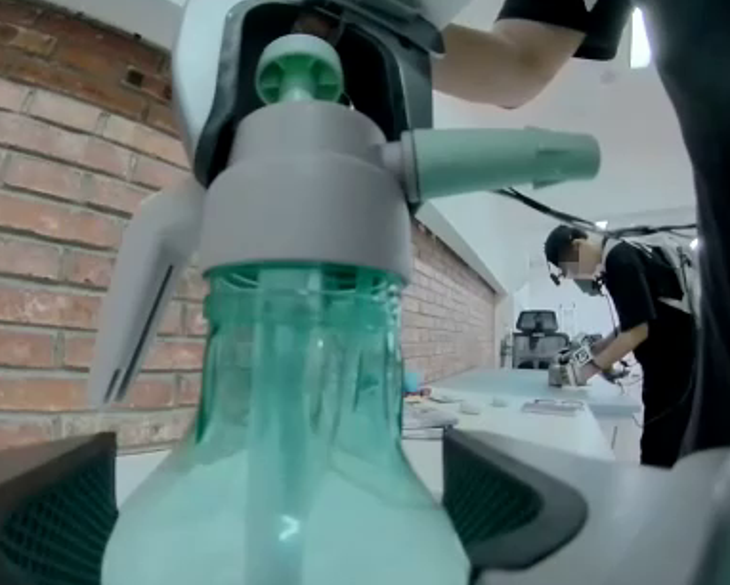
Query: Which of these is closer to the viewer: the surface at (446, 153) or the surface at (125, 207)?
A: the surface at (446, 153)
B: the surface at (125, 207)
Result: A
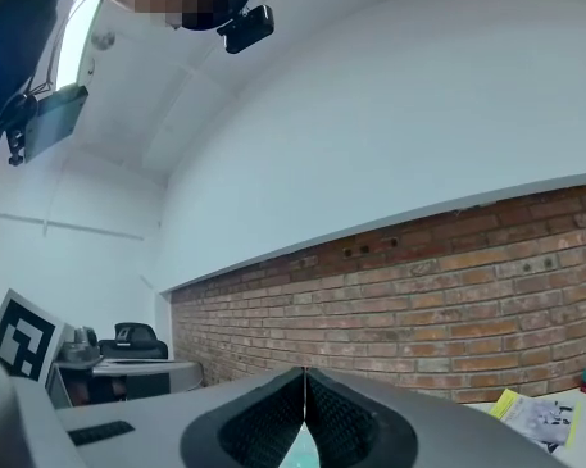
Query: Which of these is closer to the viewer: the surface at (164, 330) or the surface at (204, 207)?
A: the surface at (164, 330)
B: the surface at (204, 207)
Result: B
